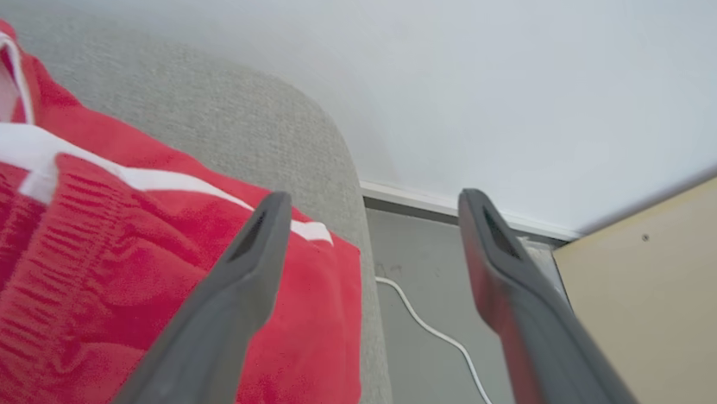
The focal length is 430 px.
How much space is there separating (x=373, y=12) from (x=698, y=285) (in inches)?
27.80

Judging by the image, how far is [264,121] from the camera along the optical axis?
0.29 m

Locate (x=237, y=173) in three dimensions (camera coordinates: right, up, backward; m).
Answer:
(-0.071, 0.017, -0.252)

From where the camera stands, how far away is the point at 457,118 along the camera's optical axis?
50.7 centimetres

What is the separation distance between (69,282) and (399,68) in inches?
14.48

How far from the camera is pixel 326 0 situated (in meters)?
0.37

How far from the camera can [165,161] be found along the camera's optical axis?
20.2 cm

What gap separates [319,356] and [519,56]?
38.3 cm

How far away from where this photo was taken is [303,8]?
375mm

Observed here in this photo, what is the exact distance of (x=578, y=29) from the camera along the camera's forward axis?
0.41 metres

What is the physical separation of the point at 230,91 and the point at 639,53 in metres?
0.44

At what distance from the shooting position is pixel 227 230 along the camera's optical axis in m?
0.19

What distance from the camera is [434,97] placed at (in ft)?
1.56

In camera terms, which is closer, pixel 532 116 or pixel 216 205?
pixel 216 205

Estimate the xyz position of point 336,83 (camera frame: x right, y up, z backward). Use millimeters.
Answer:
(-24, 128, -449)

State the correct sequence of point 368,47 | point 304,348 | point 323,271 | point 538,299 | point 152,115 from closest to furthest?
point 538,299 → point 304,348 → point 323,271 → point 152,115 → point 368,47

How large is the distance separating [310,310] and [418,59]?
31.9 centimetres

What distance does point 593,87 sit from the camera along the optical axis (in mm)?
481

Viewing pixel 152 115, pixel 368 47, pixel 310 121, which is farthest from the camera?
pixel 368 47

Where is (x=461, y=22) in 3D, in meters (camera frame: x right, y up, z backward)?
(0.100, 0.176, -0.396)

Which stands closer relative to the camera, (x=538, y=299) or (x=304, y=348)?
(x=538, y=299)

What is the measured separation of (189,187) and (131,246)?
3.9 cm

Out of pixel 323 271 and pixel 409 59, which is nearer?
pixel 323 271
